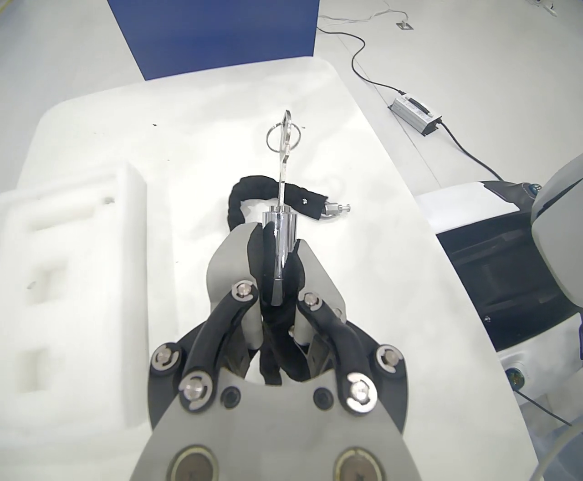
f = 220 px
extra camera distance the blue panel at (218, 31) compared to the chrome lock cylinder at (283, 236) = 31.1 cm
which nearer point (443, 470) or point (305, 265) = Point (305, 265)
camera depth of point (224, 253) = 10.2 cm
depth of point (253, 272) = 9.9 cm
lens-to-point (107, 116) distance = 38.1 cm
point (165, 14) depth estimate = 38.0 cm
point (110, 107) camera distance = 39.2 cm
